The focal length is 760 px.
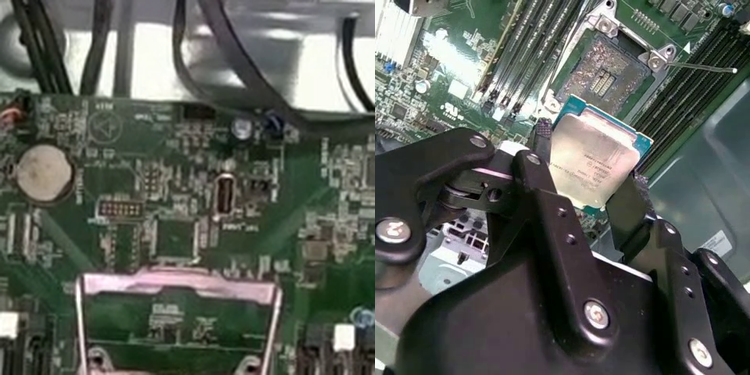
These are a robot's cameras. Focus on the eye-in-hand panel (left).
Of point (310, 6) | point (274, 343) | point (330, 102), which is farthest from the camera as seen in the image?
point (330, 102)

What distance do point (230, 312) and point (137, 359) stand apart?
3.7cm

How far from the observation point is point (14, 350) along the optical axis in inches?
10.41

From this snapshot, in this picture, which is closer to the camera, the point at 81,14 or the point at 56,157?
the point at 56,157

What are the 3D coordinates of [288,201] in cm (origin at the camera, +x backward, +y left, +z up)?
(-27.9, -3.7, -0.5)

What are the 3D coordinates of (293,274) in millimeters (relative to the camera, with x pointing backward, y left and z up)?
(-275, -38, -32)

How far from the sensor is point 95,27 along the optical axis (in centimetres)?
30.0

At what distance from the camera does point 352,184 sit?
0.280 metres

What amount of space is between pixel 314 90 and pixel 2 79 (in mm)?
122

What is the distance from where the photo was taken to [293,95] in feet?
0.977

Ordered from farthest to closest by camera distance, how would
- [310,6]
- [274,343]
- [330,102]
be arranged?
[330,102]
[274,343]
[310,6]

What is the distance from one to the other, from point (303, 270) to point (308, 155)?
0.138 ft

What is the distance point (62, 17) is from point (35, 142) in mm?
57

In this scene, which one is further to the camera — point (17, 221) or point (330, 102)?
point (330, 102)

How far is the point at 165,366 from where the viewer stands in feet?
0.884

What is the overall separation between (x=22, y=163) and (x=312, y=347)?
0.124 meters

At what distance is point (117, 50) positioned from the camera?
0.983ft

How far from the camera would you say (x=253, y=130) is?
28.2 centimetres

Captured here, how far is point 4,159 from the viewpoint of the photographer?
27.8 centimetres

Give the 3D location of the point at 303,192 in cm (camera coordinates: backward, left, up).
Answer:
(-27.9, -4.2, -0.2)

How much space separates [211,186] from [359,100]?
6.9 cm

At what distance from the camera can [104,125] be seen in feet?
0.922

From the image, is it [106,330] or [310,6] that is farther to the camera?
[106,330]
